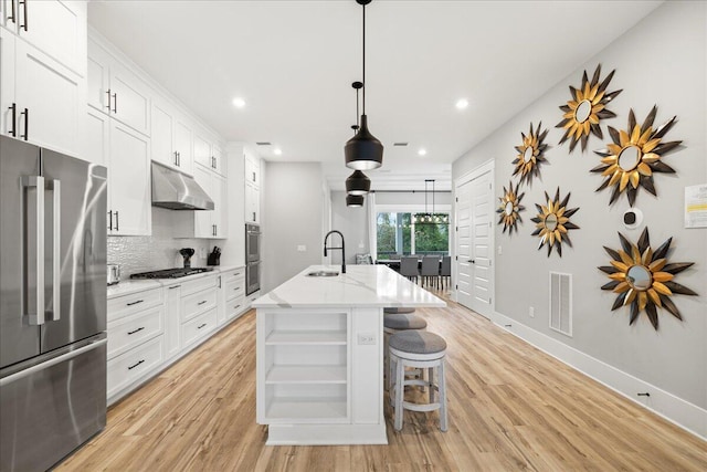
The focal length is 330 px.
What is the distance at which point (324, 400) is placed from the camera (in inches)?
80.7

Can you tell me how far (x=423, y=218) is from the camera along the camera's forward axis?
10602 mm

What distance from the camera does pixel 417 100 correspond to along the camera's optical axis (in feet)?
12.3

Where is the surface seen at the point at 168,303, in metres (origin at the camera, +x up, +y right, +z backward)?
(-0.62, -1.71, -3.06)

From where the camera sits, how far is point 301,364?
209 cm

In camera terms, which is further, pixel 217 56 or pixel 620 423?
pixel 217 56

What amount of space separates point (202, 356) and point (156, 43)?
114 inches

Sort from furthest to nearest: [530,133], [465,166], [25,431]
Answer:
[465,166], [530,133], [25,431]

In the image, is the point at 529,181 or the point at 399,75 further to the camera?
the point at 529,181

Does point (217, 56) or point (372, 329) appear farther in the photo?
point (217, 56)

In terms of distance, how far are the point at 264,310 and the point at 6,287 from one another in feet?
3.79

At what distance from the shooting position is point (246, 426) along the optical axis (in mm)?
2127

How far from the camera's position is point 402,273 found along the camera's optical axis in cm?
805

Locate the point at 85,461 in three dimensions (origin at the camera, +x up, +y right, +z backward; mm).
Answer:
(-1223, -1453, -1802)

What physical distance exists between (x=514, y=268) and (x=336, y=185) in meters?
6.34

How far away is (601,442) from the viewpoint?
6.37 feet

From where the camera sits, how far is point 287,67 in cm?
306

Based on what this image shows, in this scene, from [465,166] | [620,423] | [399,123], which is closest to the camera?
[620,423]

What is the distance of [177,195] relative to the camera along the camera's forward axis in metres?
3.30

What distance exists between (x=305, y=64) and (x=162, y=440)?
9.94 ft

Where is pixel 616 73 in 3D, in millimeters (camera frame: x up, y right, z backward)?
(1286, 2087, -2631)

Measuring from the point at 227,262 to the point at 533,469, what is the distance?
4.63 meters

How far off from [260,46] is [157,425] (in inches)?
113
